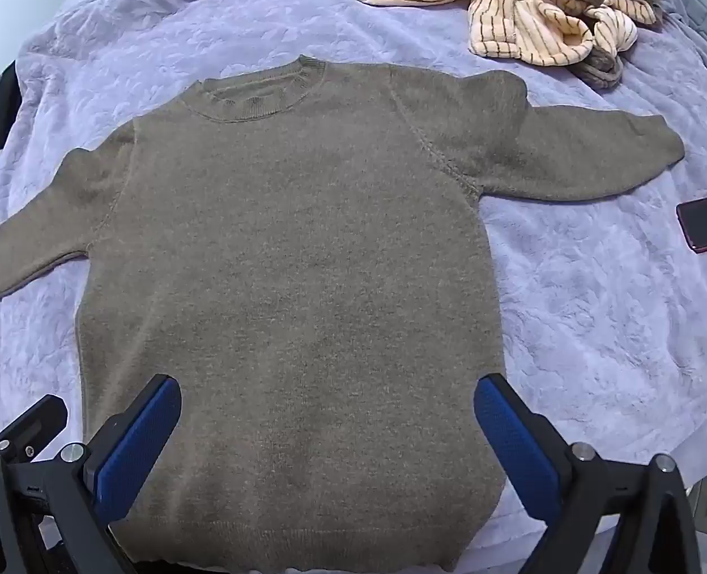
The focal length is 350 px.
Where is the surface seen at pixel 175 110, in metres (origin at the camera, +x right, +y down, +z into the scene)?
(-0.221, -0.224, 0.358)

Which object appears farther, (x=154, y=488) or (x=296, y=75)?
(x=296, y=75)

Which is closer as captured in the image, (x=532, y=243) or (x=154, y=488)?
(x=154, y=488)

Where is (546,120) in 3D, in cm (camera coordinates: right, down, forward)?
(23.4, -19.5, 33.6)

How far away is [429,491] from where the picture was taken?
0.773 ft

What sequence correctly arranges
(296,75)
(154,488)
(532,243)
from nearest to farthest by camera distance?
(154,488) → (532,243) → (296,75)

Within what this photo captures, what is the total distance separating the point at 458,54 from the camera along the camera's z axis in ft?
1.233

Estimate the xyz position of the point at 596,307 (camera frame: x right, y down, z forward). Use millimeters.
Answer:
(237, 21, 281)

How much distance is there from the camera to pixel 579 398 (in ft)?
0.841

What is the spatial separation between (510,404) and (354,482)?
0.193 meters

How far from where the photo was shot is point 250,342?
28.6cm

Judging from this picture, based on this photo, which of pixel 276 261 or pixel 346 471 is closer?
pixel 346 471

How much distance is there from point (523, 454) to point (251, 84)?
44.1 cm

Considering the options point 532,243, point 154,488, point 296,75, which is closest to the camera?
point 154,488

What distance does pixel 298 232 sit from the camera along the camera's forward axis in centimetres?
30.7

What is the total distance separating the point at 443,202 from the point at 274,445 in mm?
259

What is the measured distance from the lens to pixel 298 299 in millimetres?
292

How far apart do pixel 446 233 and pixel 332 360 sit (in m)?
0.149

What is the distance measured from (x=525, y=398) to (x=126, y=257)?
39.8 cm

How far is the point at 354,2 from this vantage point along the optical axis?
425mm

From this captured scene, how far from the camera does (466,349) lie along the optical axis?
0.899ft

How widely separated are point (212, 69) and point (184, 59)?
0.237 feet

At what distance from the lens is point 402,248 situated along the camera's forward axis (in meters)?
0.303
